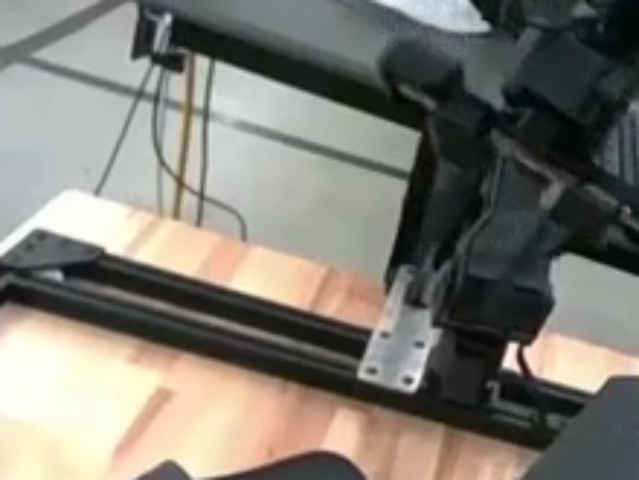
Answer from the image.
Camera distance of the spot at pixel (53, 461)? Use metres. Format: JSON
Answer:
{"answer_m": 0.764}
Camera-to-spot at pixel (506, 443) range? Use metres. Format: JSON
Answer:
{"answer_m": 0.834}
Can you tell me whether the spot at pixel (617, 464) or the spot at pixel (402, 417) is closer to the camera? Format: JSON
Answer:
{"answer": "spot at pixel (617, 464)"}
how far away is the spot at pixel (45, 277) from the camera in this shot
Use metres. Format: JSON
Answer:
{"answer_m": 0.938}
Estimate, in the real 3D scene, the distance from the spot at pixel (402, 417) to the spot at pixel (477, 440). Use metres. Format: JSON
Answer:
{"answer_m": 0.072}
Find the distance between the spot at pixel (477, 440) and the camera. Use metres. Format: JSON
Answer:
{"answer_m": 0.843}
